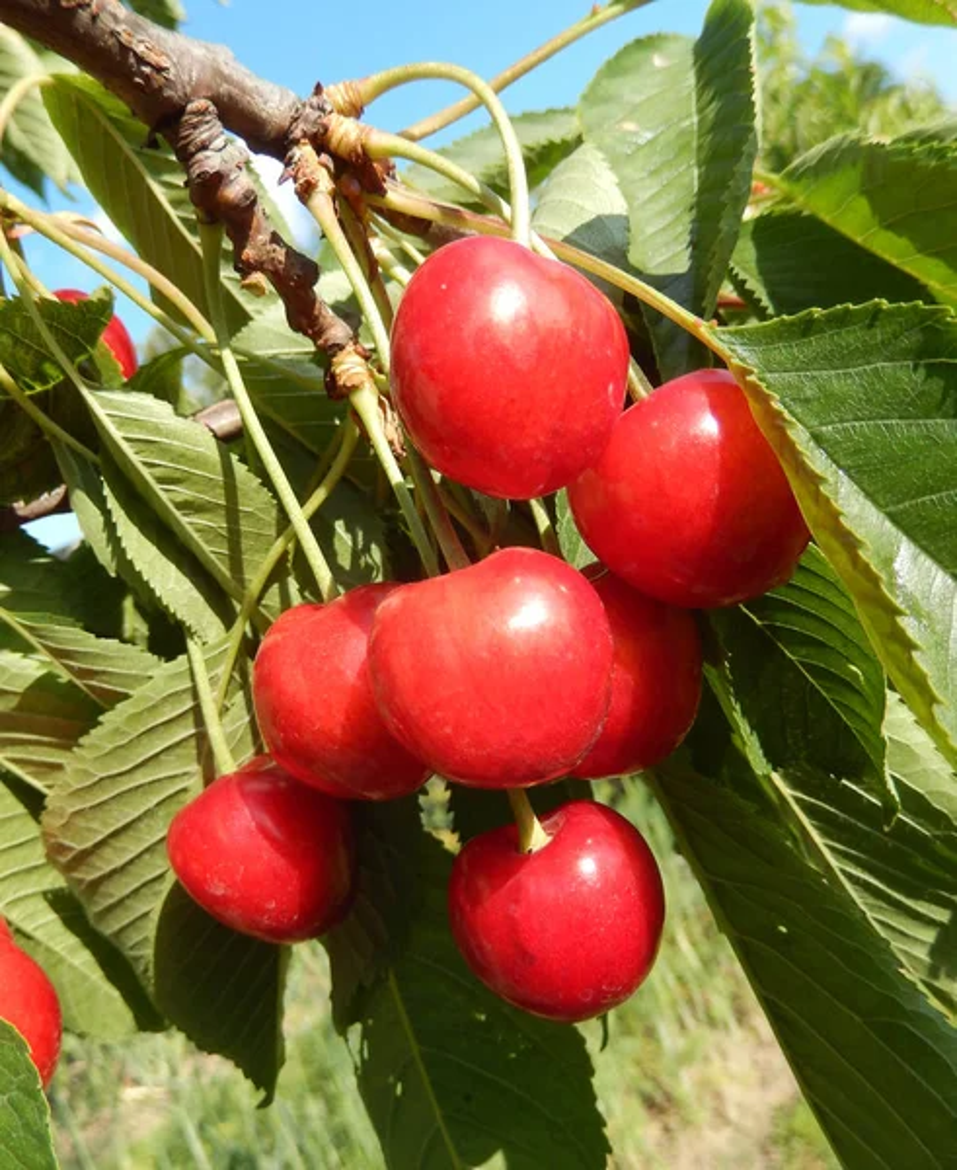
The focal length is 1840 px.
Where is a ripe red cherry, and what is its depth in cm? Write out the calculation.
Pixel: (507, 367)
Endpoints: (455, 242), (558, 486)
Size in the image = √((558 - 455)² + (486 - 242)²) = 265 px
Real size ≈ 2.3 cm
Distance = focal length × real size / size in the image = 1840 × 2.3 / 265 = 16.0 cm
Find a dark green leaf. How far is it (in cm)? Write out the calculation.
Pixel: (221, 989)
Endpoints: (166, 896), (273, 1092)
Size in the image = √((273 - 166)² + (1092 - 896)²) = 223 px
Real size ≈ 2.6 cm
Distance = focal length × real size / size in the image = 1840 × 2.6 / 223 = 21.5 cm
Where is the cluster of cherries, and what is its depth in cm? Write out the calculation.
Pixel: (507, 642)
Endpoints: (314, 935), (624, 332)
Size in the image = √((624 - 314)² + (935 - 332)²) = 678 px
Real size ≈ 6.0 cm
Distance = focal length × real size / size in the image = 1840 × 6.0 / 678 = 16.3 cm
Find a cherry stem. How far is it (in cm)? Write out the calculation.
Pixel: (250, 412)
Endpoints: (199, 221), (320, 591)
Size in the image = √((320 - 199)² + (591 - 221)²) = 389 px
Real size ≈ 4.0 cm
Distance = focal length × real size / size in the image = 1840 × 4.0 / 389 = 18.9 cm
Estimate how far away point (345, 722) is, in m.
0.169
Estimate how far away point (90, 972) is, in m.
0.222
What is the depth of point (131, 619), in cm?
24.5
